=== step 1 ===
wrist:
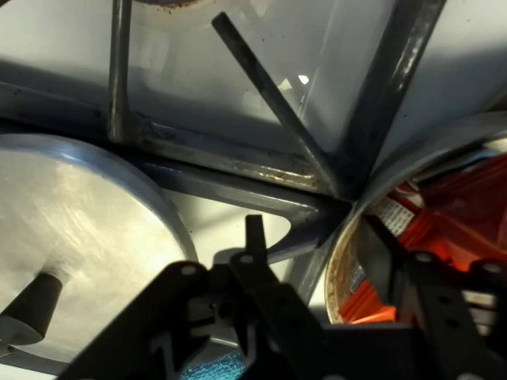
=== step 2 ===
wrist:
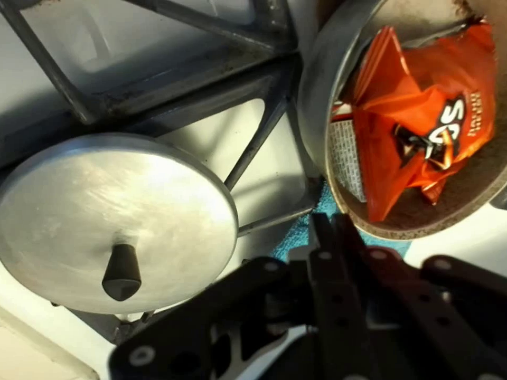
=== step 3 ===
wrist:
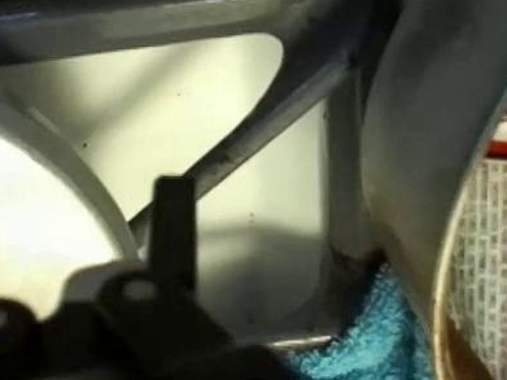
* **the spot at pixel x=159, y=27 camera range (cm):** 23.4
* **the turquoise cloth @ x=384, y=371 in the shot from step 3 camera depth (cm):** 28.9
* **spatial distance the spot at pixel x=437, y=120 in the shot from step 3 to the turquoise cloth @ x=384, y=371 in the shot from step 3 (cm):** 12.3
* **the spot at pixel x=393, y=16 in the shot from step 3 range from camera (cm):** 23.6
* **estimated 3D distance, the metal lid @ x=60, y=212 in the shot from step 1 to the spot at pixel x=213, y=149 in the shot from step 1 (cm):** 8.2
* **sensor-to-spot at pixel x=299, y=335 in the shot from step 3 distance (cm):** 28.6
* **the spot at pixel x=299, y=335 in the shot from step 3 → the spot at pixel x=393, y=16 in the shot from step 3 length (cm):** 10.2
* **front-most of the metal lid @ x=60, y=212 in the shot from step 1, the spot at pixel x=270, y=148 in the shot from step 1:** metal lid @ x=60, y=212 in the shot from step 1
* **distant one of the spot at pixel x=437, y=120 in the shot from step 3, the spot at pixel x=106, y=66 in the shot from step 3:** spot at pixel x=106, y=66 in the shot from step 3
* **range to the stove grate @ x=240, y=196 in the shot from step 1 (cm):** 21.9
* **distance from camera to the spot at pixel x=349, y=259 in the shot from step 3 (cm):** 29.9
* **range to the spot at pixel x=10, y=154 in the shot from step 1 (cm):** 17.1
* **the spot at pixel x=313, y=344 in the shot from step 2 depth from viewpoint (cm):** 8.8
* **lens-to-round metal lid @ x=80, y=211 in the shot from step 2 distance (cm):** 23.7
